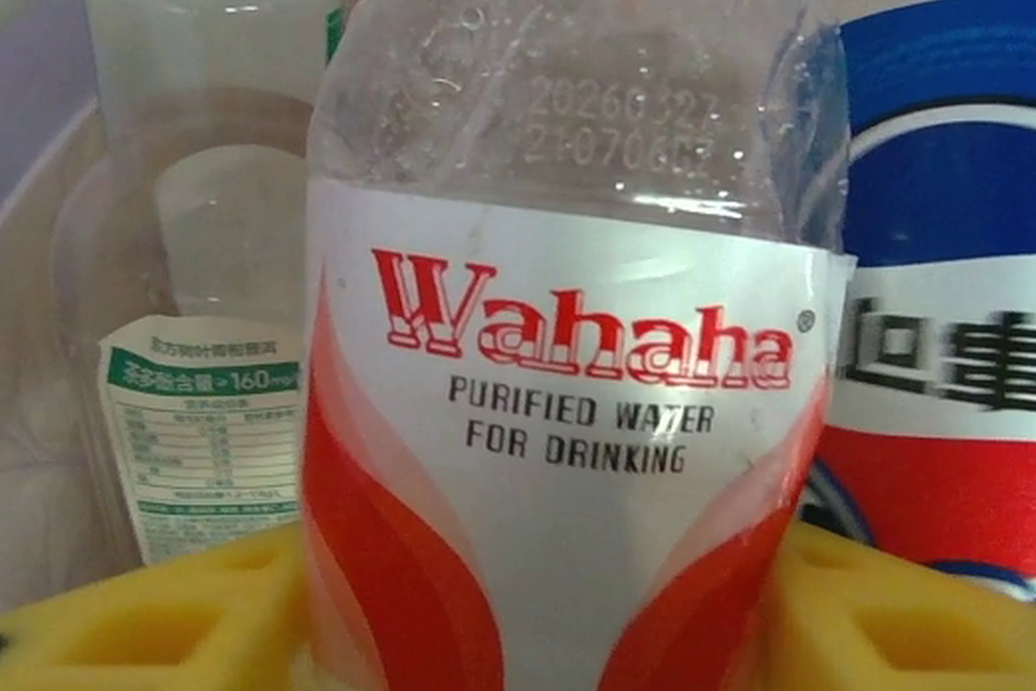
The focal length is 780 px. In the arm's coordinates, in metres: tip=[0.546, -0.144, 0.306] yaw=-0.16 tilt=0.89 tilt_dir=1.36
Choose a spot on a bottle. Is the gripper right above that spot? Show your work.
Bottle: at (575, 270)
Where the gripper would land: (529, 511)
Gap right in the picture: about 0.001 m
Gap up in the picture: about 0.015 m
Picture right, in the arm's axes = (cos(yaw), sin(yaw)) = (cos(-0.16), sin(-0.16)) = (0.987, -0.159)
Picture up, in the arm's axes = (-sin(yaw), cos(yaw)) = (0.159, 0.987)
Move = gap right * picture right + gap up * picture up = 0.001 * (0.987, -0.159) + 0.015 * (0.159, 0.987) = (0.003, 0.015) m
Goal = tip + move = (0.546, -0.144) + (0.003, 0.015) = (0.549, -0.129) m
Distance to move = sqrt(0.003^2 + 0.015^2) = 0.015 m
Lined up (within 0.02 m)? 0.015 < 0.02, so yes
